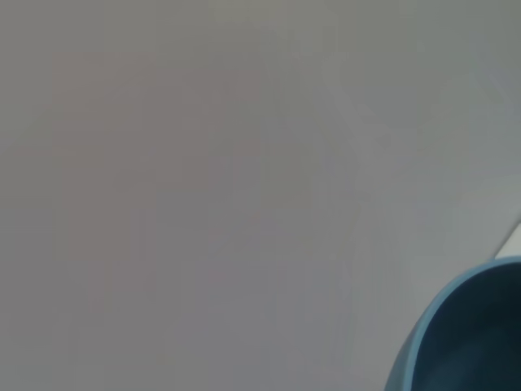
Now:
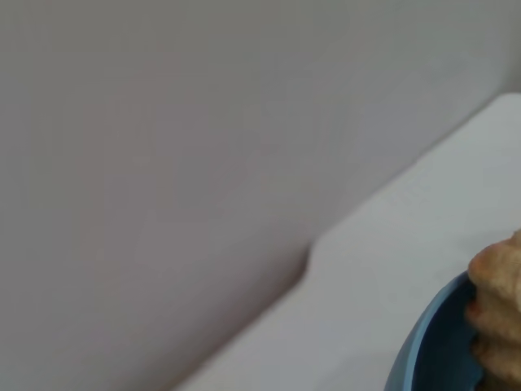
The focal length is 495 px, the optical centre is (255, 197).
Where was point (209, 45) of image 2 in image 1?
[244, 257]
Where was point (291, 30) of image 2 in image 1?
[311, 218]
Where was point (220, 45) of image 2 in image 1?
[253, 253]
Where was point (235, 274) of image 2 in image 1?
out of view
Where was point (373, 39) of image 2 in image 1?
[390, 195]
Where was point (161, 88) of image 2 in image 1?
[213, 307]
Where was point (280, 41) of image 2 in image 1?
[305, 230]
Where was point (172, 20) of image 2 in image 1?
[208, 251]
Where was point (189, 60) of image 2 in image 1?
[230, 275]
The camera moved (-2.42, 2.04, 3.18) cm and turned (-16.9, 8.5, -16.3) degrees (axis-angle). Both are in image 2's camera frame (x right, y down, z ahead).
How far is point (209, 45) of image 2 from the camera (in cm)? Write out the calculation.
Match in image 1: (244, 257)
Lens distortion: small
With the camera's turn undone = (244, 257) rotated by (16.9, -8.5, 16.3) degrees = (174, 95)
Disparity in y = 95 − 45 = 50 px
Pixels from centre = 95 − 197 = -102 px
Depth = (focal length × move down − pixels from centre × move ahead) ÷ disparity = (495 × 2.04 − (-102) × 3.18) ÷ 50 = (1009.8 − (-324.36)) ÷ 50 = 1334.16 ÷ 50 = 26.7 cm
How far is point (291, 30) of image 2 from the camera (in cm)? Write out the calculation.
Match in image 1: (311, 218)
Lens distortion: small
With the camera's turn undone = (311, 218) rotated by (16.9, -8.5, 16.3) degrees = (251, 76)
Disparity in y = 76 − 30 = 46 px
Pixels from centre = 76 − 197 = -121 px
Depth = (focal length × move down − pixels from centre × move ahead) ÷ disparity = (495 × 2.04 − (-121) × 3.18) ÷ 46 = (1009.8 − (-384.78)) ÷ 46 = 1394.58 ÷ 46 = 30.3 cm
